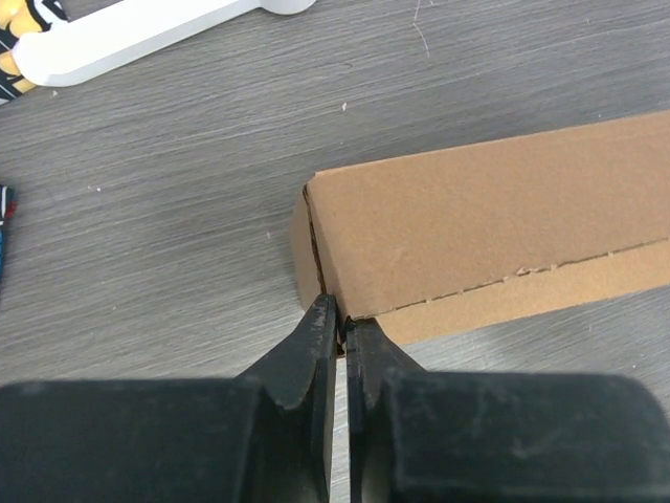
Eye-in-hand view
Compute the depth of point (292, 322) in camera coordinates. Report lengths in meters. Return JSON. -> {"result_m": 0.332}
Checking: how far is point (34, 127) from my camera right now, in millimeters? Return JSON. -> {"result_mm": 314}
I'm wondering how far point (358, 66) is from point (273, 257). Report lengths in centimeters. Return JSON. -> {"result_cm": 15.9}
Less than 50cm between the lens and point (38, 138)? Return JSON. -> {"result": true}
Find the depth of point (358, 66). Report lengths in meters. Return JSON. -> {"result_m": 0.345}
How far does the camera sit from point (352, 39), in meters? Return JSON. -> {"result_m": 0.345}
